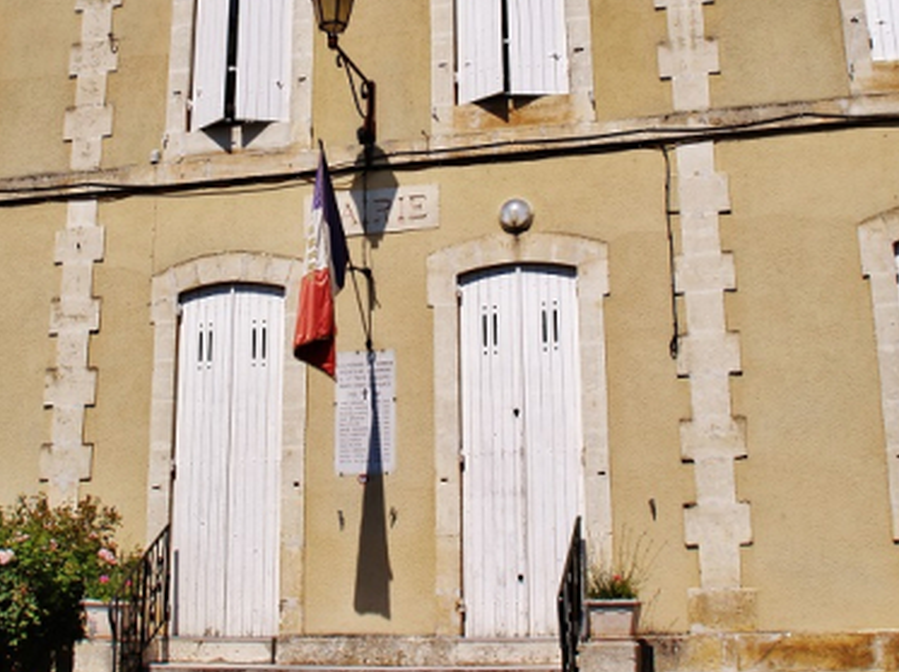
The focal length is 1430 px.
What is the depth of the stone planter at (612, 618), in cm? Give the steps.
Edges: (585, 617), (639, 617)
Actual size ≈ 28.8 cm
Size in the image = 639 − 585 = 54 px
Depth = focal length × actual size / size in the image = 1430 × 28.8 / 54 = 762.7 cm
